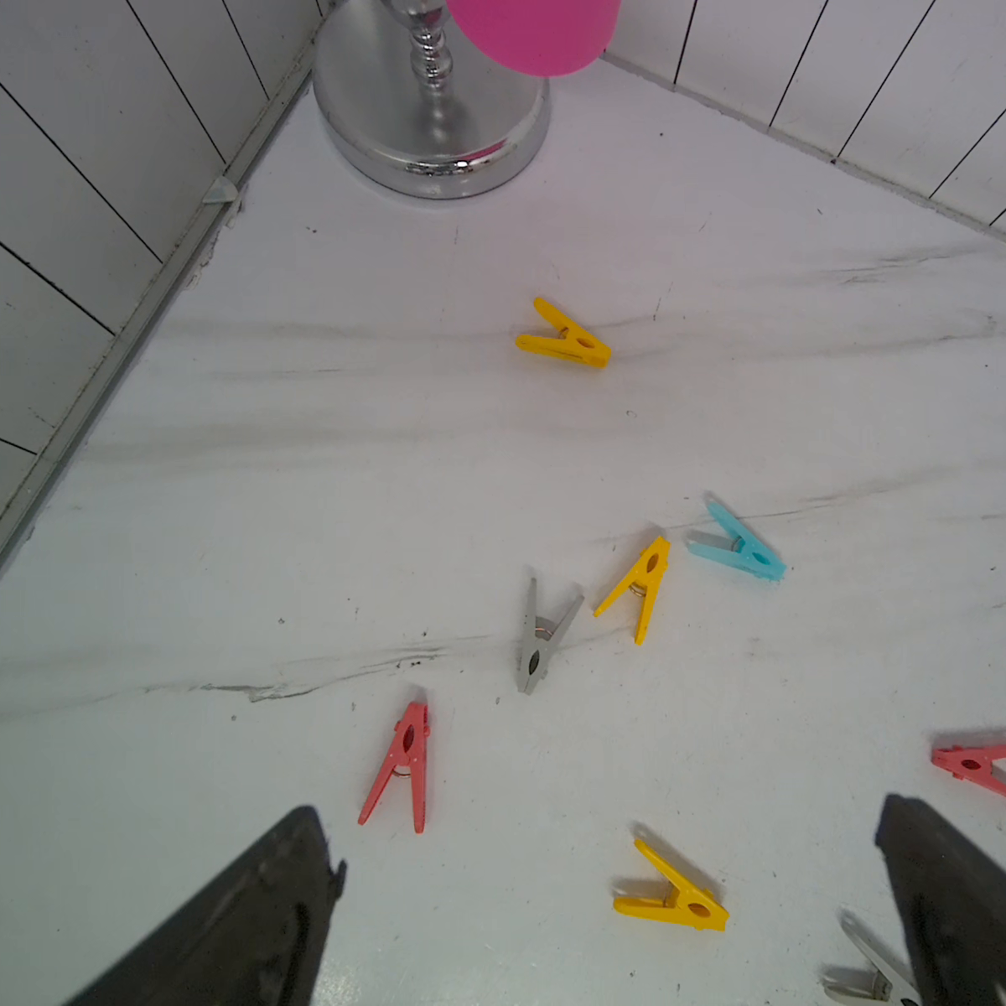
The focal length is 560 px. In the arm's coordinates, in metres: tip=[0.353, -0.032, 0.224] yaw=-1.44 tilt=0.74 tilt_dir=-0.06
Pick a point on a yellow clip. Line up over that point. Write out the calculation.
Yellow clip: at (674, 894)
Where the gripper would land: (521, 712)
Error right in the image ≈ 0.078 m
Error up in the image ≈ -0.082 m
Image right, in the arm's axes = (cos(yaw), sin(yaw)) = (cos(-1.44), sin(-1.44)) = (0.130, -0.991)
Image up, in the arm's axes = (-sin(yaw), cos(yaw)) = (0.991, 0.130)
Move = error right × image right + error up × image up = 0.078 × (0.130, -0.991) + (-0.082) × (0.991, 0.130) = (-0.071, -0.088) m
Target = tip + move = (0.353, -0.032) + (-0.071, -0.088) = (0.282, -0.120) m
Distance to move = √((-0.071)² + (-0.088)²) = 0.113 m
Lined up to begin with (within 0.02 m)? 0.113 ≥ 0.02, so no
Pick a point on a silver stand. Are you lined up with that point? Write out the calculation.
Silver stand: at (431, 131)
Where the gripper would land: (521, 712)
Error right in the image ≈ -0.064 m
Error up in the image ≈ 0.325 m
Image right, in the arm's axes = (cos(yaw), sin(yaw)) = (cos(-1.44), sin(-1.44)) = (0.130, -0.991)
Image up, in the arm's axes = (-sin(yaw), cos(yaw)) = (0.991, 0.130)
Move = error right × image right + error up × image up = -0.064 × (0.130, -0.991) + 0.325 × (0.991, 0.130) = (0.314, 0.106) m
Target = tip + move = (0.353, -0.032) + (0.314, 0.106) = (0.667, 0.074) m
Distance to move = √(0.314² + 0.106²) = 0.331 m
Lined up (within 0.02 m)? 0.331 ≥ 0.02, so no
